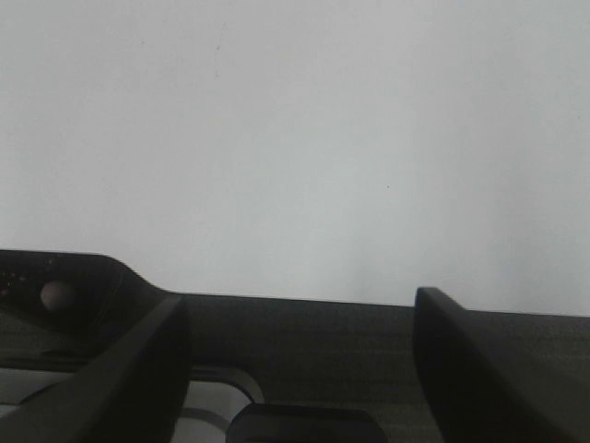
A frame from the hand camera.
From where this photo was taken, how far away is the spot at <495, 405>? about 7.9 cm
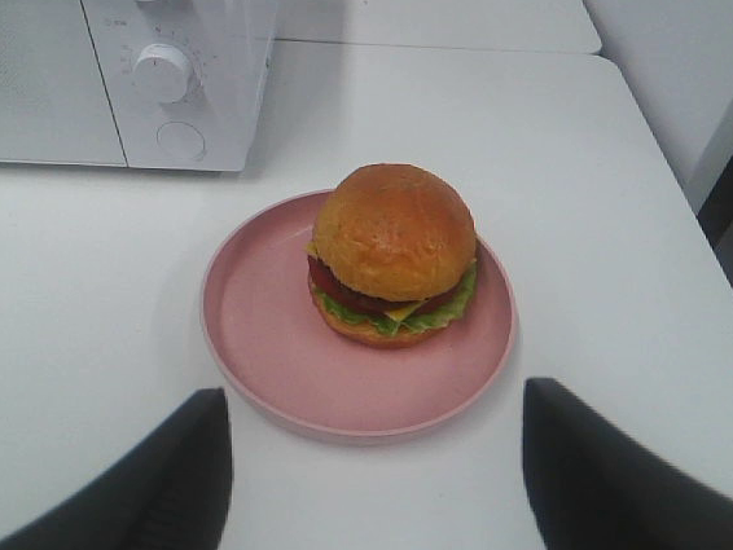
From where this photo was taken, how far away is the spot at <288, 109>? about 61.2 cm
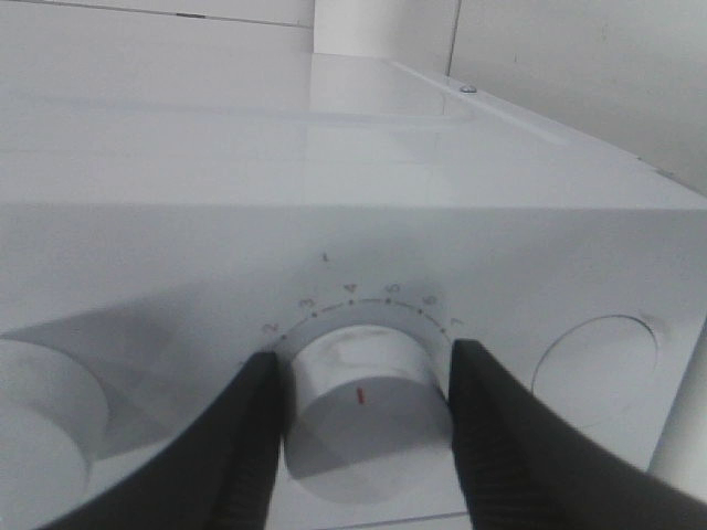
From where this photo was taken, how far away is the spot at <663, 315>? about 14.0 cm
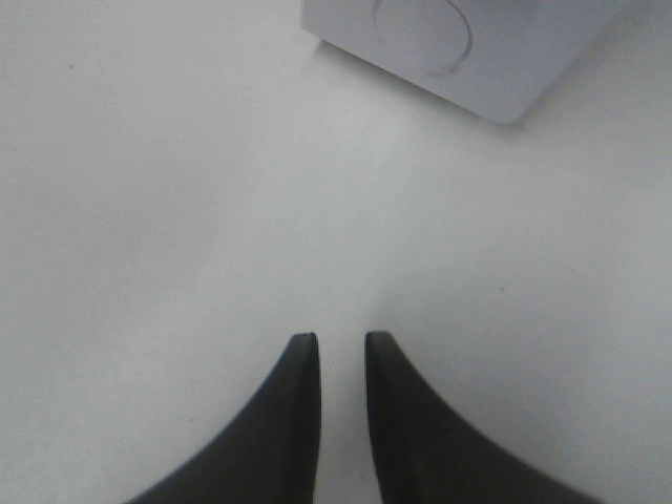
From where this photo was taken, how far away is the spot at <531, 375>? about 19.9 cm
